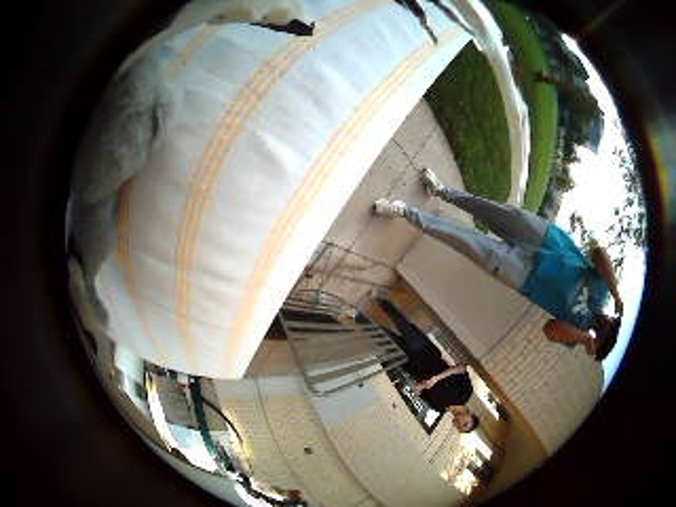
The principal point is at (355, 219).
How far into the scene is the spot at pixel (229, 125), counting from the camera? About 6.3 centimetres from the camera.
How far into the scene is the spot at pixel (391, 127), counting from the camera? About 10.8 centimetres from the camera.
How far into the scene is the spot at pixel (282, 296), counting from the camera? About 14.3 centimetres from the camera.
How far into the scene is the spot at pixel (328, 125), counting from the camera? About 8.9 centimetres from the camera.
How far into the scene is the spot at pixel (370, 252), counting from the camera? About 129.4 centimetres from the camera.
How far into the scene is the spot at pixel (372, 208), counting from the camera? About 107.5 centimetres from the camera.
